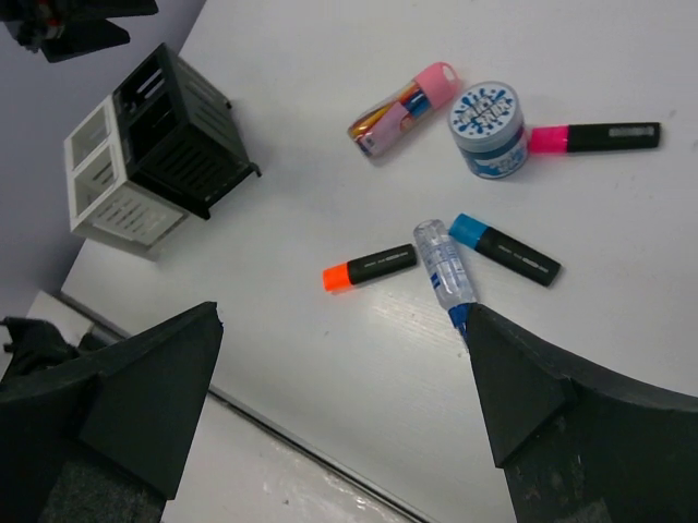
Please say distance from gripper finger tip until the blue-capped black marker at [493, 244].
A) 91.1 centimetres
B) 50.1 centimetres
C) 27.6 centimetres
C) 27.6 centimetres
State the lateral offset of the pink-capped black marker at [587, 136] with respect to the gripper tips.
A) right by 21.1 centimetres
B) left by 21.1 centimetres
A) right by 21.1 centimetres
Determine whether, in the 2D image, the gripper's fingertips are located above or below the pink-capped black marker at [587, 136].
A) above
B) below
B) below
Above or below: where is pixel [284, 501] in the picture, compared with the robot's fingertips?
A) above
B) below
B) below
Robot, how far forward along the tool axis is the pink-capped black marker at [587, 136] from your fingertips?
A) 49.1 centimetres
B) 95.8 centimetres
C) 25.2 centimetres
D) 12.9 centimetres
C) 25.2 centimetres
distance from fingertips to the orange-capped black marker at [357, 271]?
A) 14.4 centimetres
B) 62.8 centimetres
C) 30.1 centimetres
C) 30.1 centimetres
